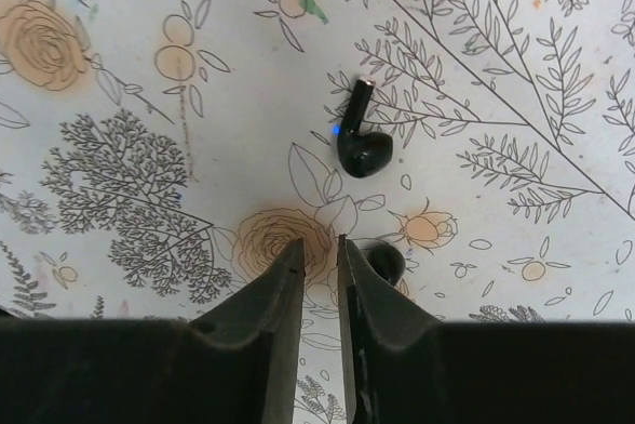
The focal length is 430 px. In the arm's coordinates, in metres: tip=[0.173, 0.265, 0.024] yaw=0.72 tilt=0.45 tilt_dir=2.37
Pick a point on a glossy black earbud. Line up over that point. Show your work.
Glossy black earbud: pixel (387, 262)
Where the gripper would land: (322, 231)
Gap right in the picture ≈ 0.025 m
Gap up in the picture ≈ -0.011 m
Picture right, in the arm's axes = (cos(yaw), sin(yaw)) = (cos(0.72), sin(0.72)) = (0.752, 0.659)
Picture up, in the arm's axes = (-sin(yaw), cos(yaw)) = (-0.659, 0.752)
Move = gap right * picture right + gap up * picture up = 0.025 * (0.752, 0.659) + (-0.011) * (-0.659, 0.752) = (0.026, 0.008) m
Target = tip + move = (0.173, 0.265) + (0.026, 0.008) = (0.199, 0.273) m
Length of the move = sqrt(0.026^2 + 0.008^2) = 0.027 m
Lined up before moving (within 0.02 m)? 0.027 >= 0.02, so no
